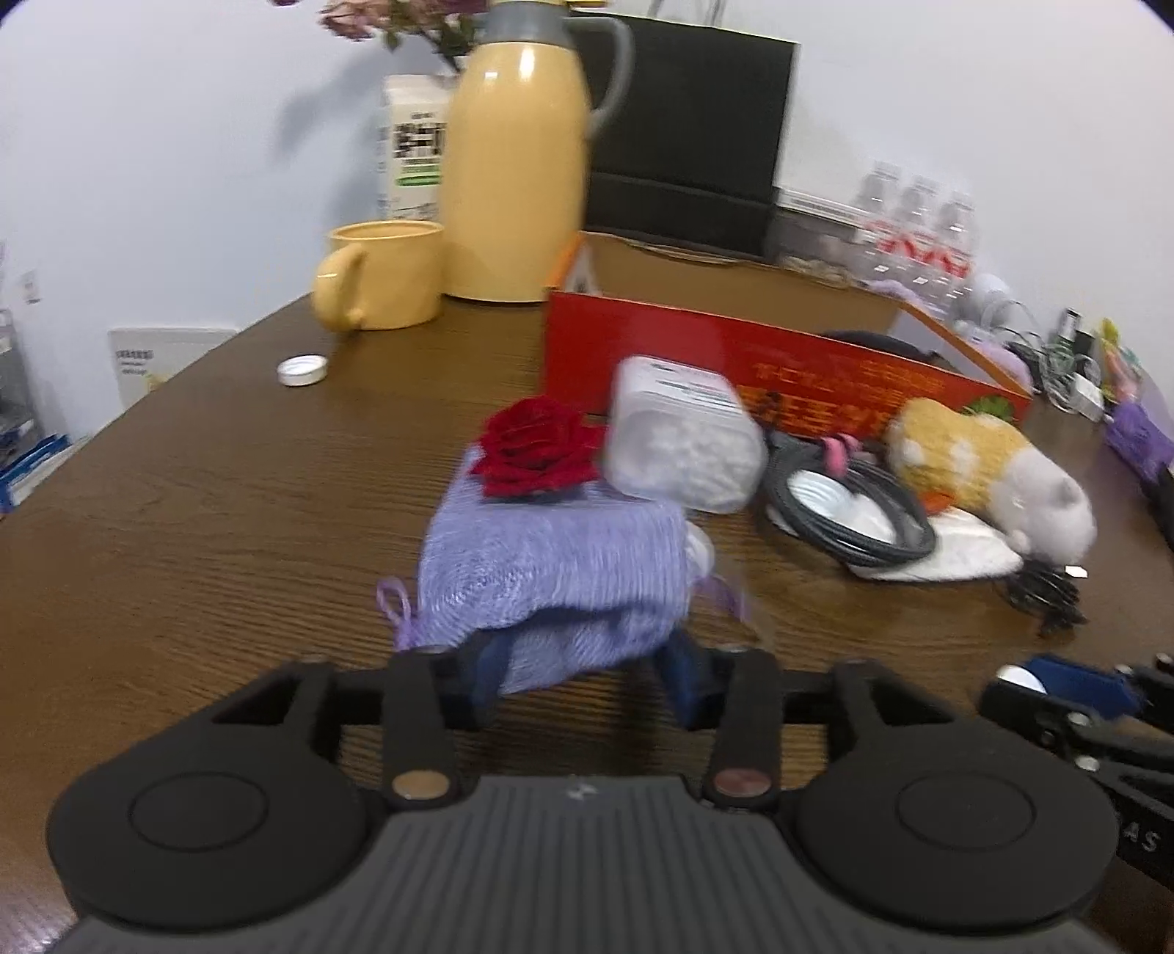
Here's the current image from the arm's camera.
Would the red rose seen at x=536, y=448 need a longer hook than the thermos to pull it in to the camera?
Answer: no
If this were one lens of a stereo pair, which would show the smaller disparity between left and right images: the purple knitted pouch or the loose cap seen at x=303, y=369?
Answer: the loose cap
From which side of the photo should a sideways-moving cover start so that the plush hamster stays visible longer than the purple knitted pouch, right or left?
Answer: left
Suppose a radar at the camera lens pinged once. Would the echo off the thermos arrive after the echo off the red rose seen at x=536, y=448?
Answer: yes
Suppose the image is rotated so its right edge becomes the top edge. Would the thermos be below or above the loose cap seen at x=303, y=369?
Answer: above
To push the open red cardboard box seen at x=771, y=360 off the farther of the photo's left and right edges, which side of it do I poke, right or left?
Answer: right
